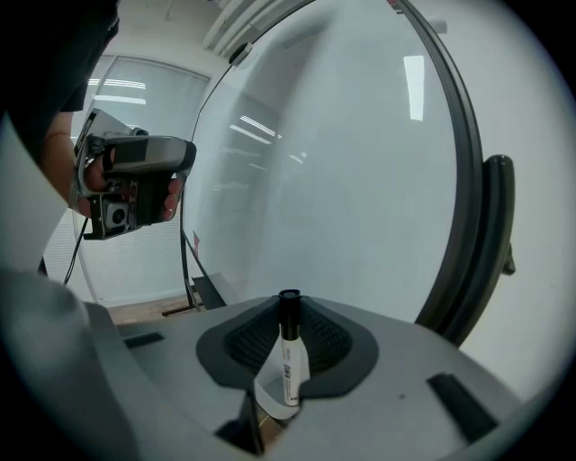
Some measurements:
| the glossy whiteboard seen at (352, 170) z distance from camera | 104 millimeters |
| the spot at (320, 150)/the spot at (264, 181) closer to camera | the spot at (320, 150) |
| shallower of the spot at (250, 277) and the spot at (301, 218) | the spot at (301, 218) |
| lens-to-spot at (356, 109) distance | 93 millimeters |
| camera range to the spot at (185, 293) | 1154 millimeters |
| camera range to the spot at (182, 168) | 92 millimeters |
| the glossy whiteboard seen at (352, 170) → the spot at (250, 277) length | 212 millimeters |
